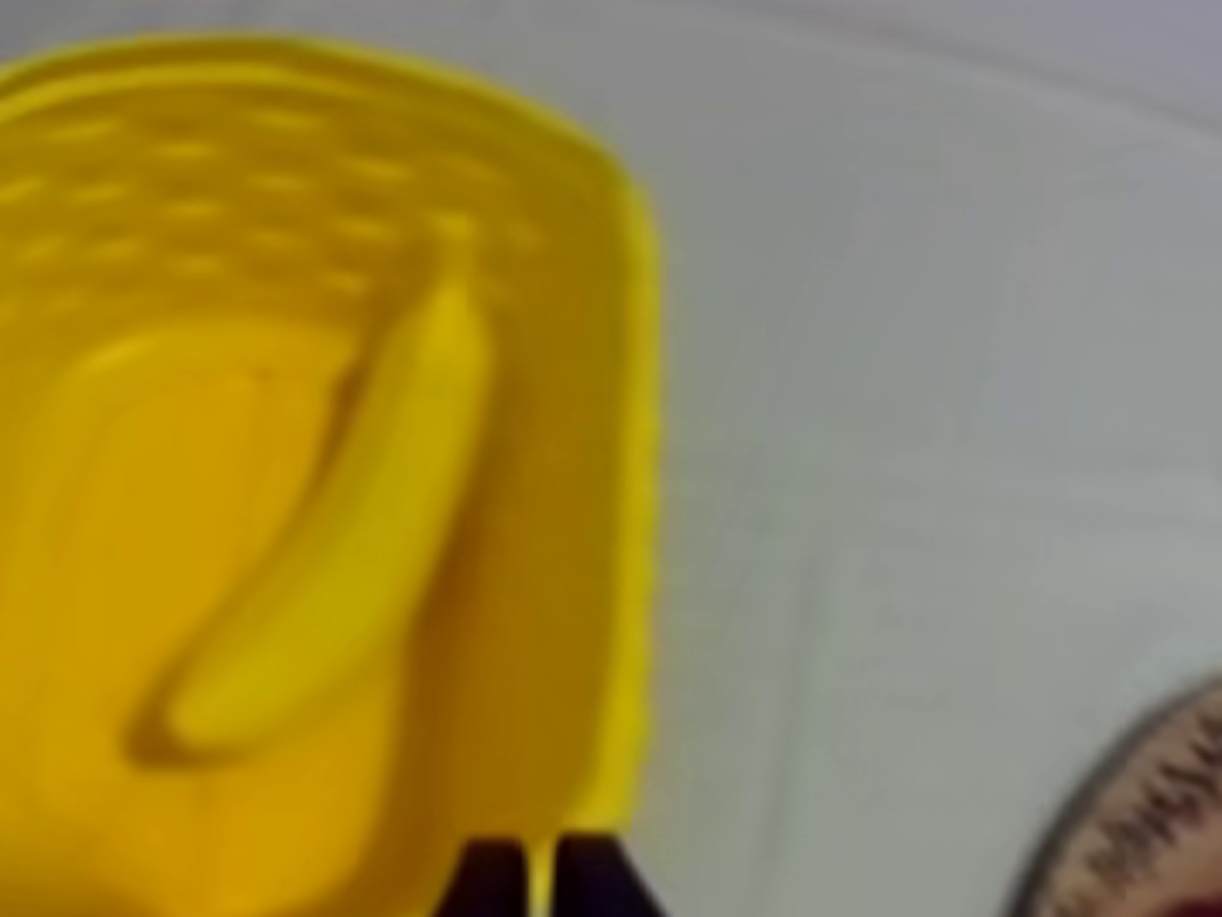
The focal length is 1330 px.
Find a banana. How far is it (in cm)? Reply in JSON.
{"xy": [355, 510], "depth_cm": 36.4}
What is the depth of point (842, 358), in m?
0.458
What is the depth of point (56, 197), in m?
0.339
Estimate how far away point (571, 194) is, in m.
0.324
